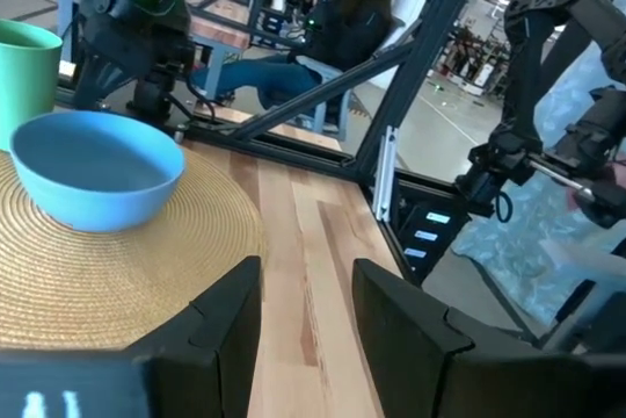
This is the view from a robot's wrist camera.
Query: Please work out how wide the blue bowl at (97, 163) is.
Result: Approx. 0.140 m.
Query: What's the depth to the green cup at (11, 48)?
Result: Approx. 0.343 m.
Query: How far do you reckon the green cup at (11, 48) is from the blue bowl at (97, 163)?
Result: Approx. 0.127 m.
